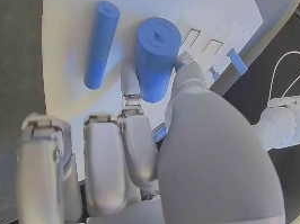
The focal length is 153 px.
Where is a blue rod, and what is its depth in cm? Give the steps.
Position in the image: (101, 44)
Edges: (94, 89), (109, 3)
Size in pixels = sqrt((109 - 94)^2 + (89 - 3)^2) = 87 px
True size ≈ 4.9 cm
Depth = focal length * true size / size in pixels = 153 * 4.9 / 87 = 8.6 cm
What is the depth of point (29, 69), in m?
0.075
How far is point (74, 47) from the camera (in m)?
0.085
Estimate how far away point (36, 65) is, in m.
0.078
